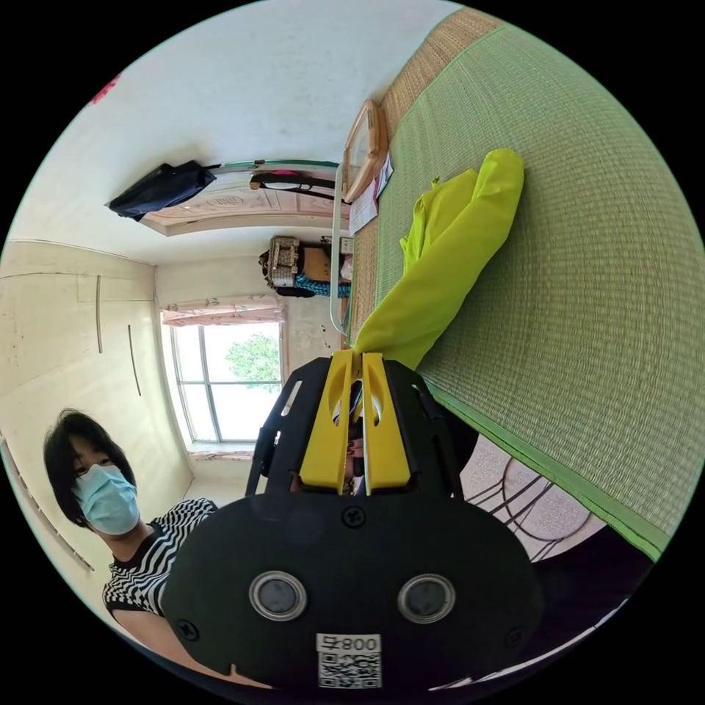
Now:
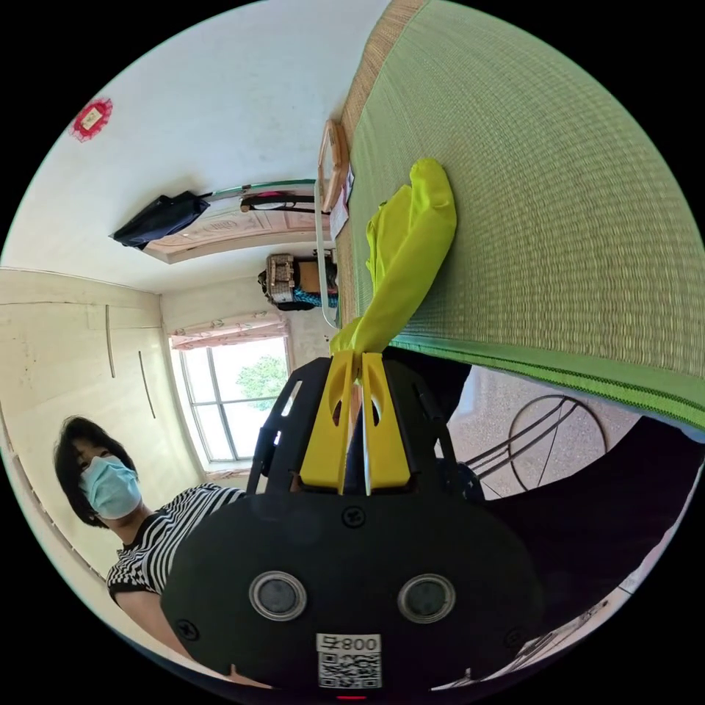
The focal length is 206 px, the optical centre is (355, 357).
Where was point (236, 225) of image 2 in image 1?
[243, 202]
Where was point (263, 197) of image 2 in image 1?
[276, 176]
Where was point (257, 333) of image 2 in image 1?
[252, 316]
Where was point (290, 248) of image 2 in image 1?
[297, 232]
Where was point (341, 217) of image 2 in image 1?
[368, 211]
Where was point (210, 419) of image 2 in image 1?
[196, 399]
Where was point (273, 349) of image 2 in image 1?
[266, 330]
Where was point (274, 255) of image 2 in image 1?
[279, 237]
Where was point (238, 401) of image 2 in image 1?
[227, 383]
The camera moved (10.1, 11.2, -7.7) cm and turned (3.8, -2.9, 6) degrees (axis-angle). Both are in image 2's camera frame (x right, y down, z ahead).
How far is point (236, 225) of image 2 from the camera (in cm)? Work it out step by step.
In image 1: (243, 202)
Lens distortion: too large to triangulate
Estimated depth: about 166.3 cm
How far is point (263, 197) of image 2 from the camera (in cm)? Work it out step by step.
In image 1: (276, 176)
Lens distortion: too large to triangulate
Estimated depth: about 117.1 cm
